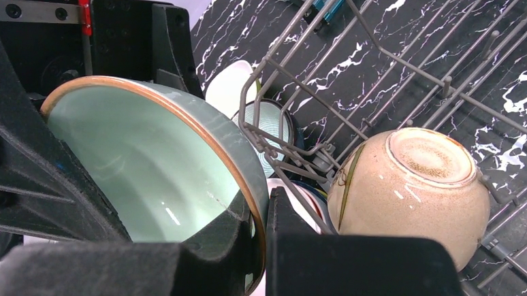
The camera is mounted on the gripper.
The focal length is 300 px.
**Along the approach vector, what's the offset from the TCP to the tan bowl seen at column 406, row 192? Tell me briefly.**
Close to 0.7 inches.

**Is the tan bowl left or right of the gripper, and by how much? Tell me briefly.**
Looks like 3.5 inches to the right.

